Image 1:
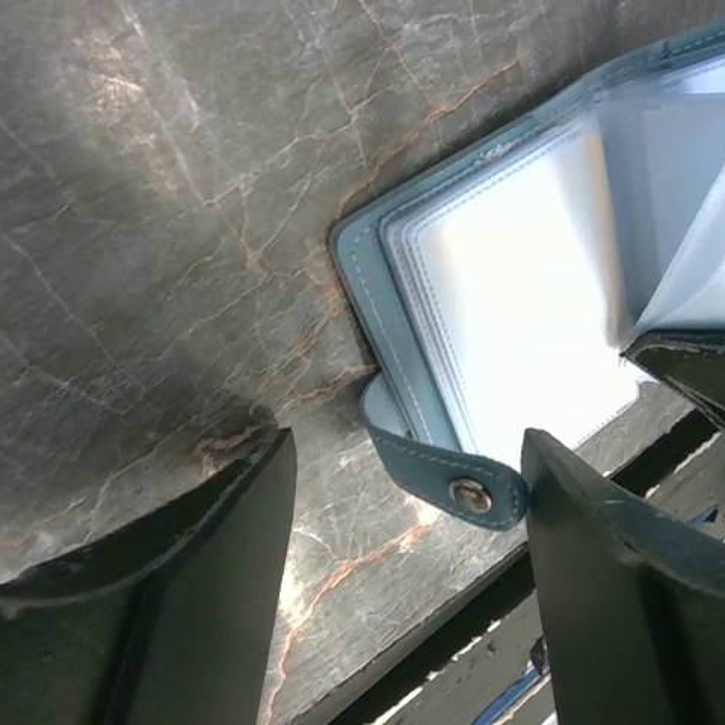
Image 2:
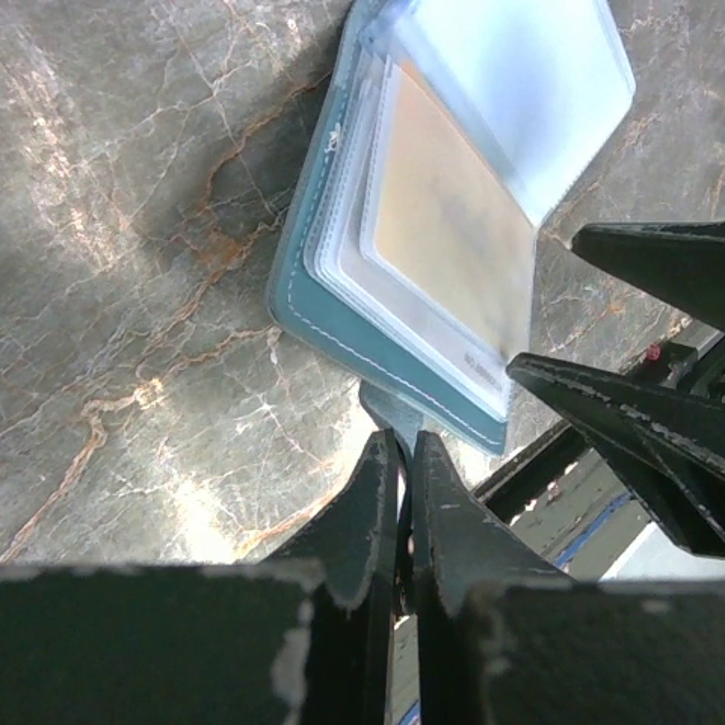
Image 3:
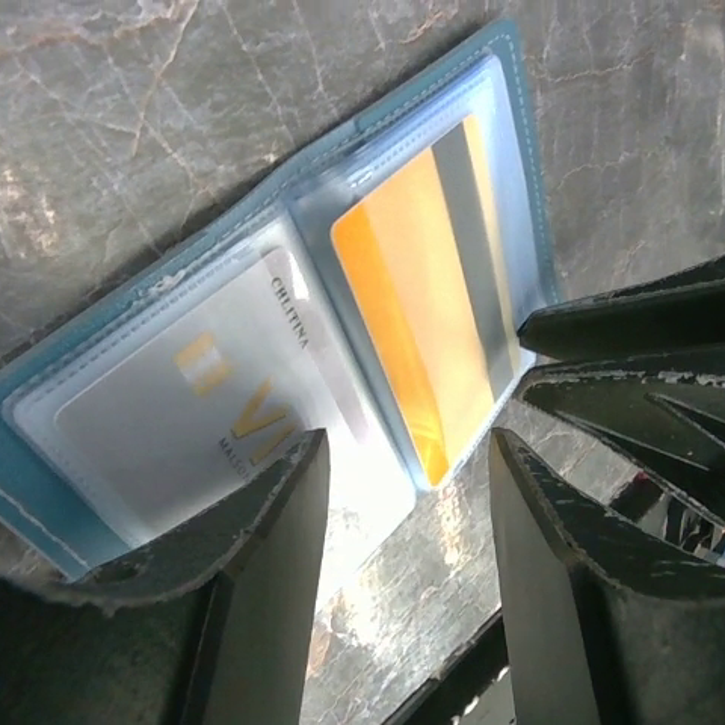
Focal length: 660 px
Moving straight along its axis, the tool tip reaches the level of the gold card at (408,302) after 3.1 centimeters.
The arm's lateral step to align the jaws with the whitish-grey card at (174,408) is 4.3 centimeters left.
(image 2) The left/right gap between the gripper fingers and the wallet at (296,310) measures 2.3 centimeters left.
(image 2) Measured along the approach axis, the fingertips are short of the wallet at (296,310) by 1.3 centimeters.
